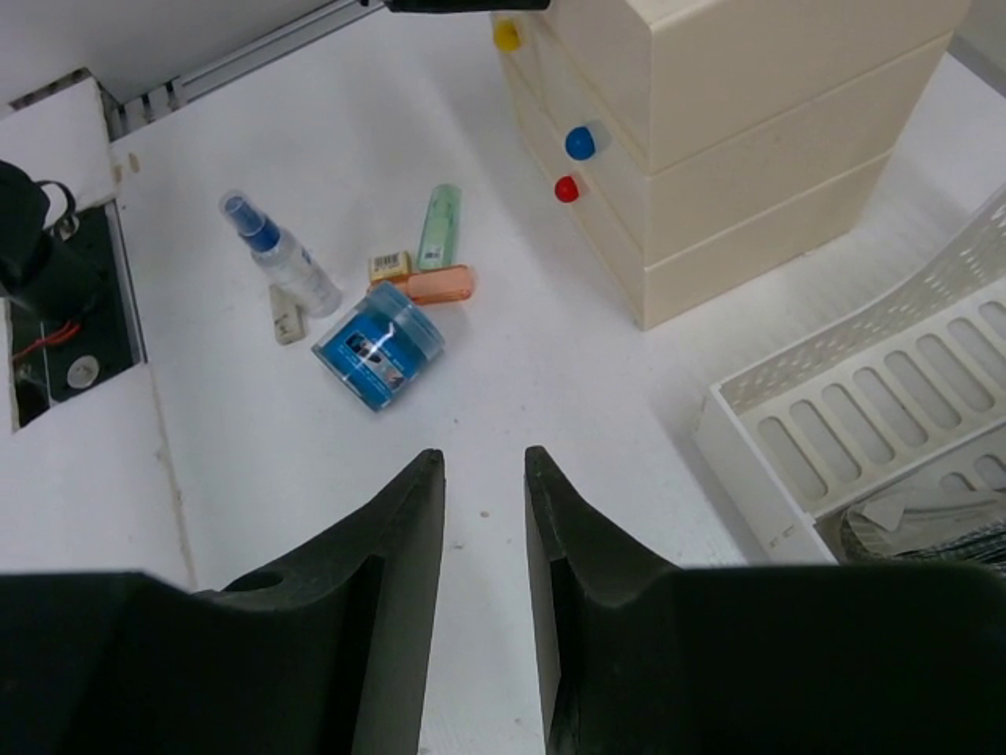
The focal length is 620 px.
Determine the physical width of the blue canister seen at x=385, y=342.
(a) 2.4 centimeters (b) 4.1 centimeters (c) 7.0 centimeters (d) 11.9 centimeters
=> c
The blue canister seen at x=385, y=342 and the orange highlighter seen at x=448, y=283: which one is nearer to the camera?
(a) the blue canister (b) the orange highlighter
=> a
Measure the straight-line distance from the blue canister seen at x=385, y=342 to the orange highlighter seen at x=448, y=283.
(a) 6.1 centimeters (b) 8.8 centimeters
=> b
